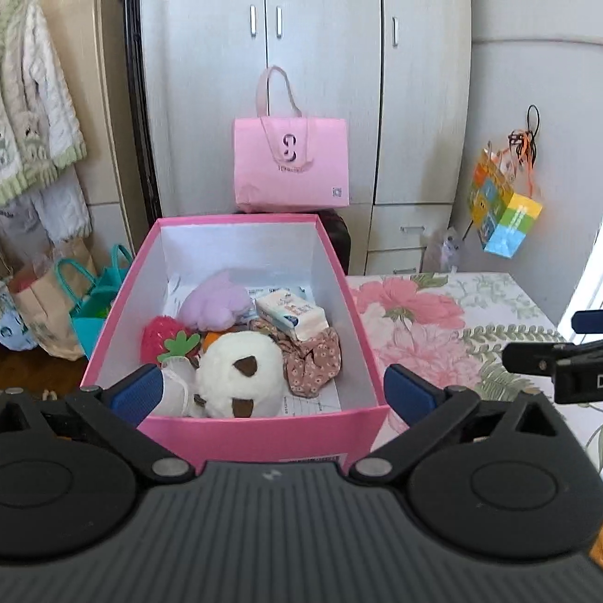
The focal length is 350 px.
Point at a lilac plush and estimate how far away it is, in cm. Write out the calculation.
Position in the image: (215, 304)
Endpoints: (192, 329), (235, 285)
Size in the image = √((235 − 192)² + (329 − 285)²) = 62 px
True size ≈ 6.5 cm
Distance = focal length × true size ÷ size in the image = 350 × 6.5 ÷ 62 = 36.7 cm
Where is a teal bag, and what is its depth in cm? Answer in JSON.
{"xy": [89, 315], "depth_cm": 95.8}
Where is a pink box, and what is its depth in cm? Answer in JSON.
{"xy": [282, 250], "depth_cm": 44.6}
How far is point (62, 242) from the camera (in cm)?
103.7
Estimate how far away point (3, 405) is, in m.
0.070
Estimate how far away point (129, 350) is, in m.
0.300
